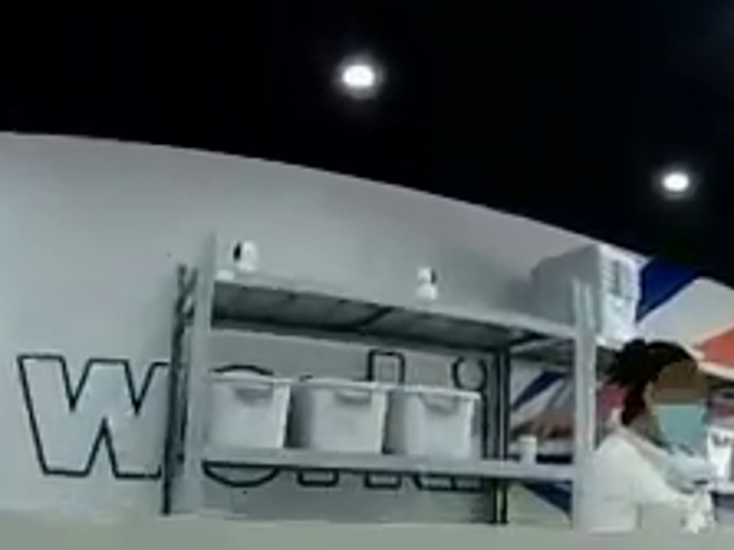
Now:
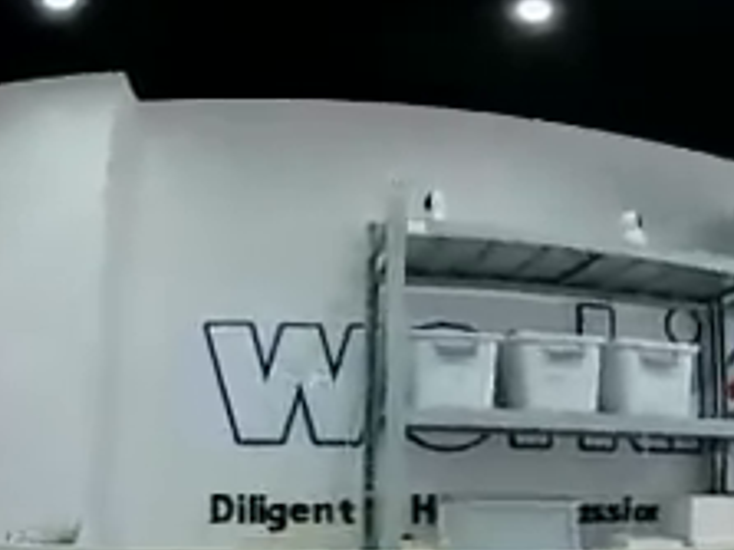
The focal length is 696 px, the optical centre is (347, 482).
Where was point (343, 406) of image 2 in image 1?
[144, 441]
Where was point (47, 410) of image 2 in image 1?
out of view
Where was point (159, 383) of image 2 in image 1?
out of view
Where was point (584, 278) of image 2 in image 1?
[378, 327]
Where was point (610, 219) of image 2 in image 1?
[406, 274]
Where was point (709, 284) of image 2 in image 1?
[496, 337]
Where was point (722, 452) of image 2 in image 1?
[503, 491]
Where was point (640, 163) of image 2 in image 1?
[441, 221]
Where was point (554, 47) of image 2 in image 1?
[373, 109]
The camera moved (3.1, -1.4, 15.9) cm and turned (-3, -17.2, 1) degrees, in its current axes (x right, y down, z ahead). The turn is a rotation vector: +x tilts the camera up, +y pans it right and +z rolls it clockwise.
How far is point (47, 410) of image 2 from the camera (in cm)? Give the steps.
In image 1: out of view, so can't triangulate
Depth ≈ 218.9 cm
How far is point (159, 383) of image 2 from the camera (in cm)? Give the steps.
In image 1: out of view, so can't triangulate
Depth ≈ 248.4 cm
